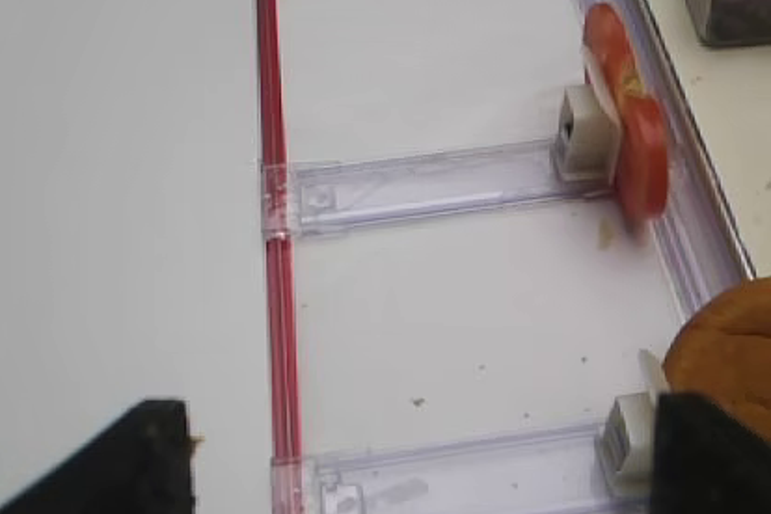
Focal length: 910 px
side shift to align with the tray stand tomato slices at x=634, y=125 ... right 8.5 centimeters
